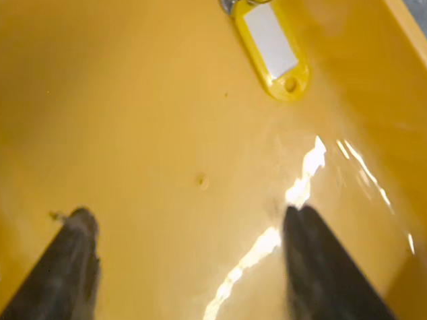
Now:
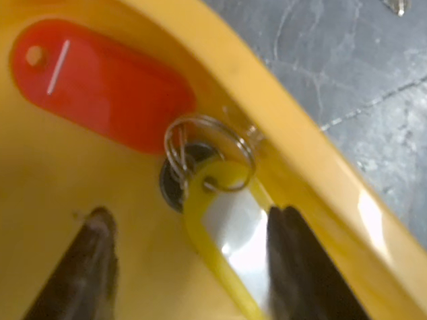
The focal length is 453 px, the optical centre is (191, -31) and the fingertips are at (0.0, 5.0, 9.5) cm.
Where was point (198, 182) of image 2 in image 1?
out of view
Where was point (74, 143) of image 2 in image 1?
out of view
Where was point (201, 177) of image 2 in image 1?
out of view
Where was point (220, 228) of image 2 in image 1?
[253, 25]
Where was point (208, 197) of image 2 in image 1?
[249, 7]
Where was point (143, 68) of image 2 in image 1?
out of view
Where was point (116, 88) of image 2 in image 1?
out of view
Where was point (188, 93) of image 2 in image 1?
out of view
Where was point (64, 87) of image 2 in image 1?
out of view
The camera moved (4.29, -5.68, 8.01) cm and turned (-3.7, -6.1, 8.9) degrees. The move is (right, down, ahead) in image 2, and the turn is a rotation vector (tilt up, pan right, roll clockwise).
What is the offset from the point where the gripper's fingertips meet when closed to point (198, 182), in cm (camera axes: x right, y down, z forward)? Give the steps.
Same point in image 1: out of view, so can't triangulate
Depth ≈ 11.5 cm
Right of the camera ≈ 0.2 cm
Down from the camera ≈ 5.0 cm
From the fingertips = (right, down, depth) − fingertips = (0.2, 5.0, 11.5) − (0.0, 5.0, 9.5) = (0.2, 0.0, 2.0) cm
Between the fingers? no
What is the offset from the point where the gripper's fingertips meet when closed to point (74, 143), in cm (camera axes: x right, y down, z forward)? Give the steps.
Same point in image 1: out of view, so can't triangulate
Depth ≈ 11.8 cm
Right of the camera ≈ -3.0 cm
Down from the camera ≈ 4.2 cm
From the fingertips = (right, down, depth) − fingertips = (-3.0, 4.2, 11.8) − (0.0, 5.0, 9.5) = (-3.0, -0.8, 2.3) cm
Between the fingers? no
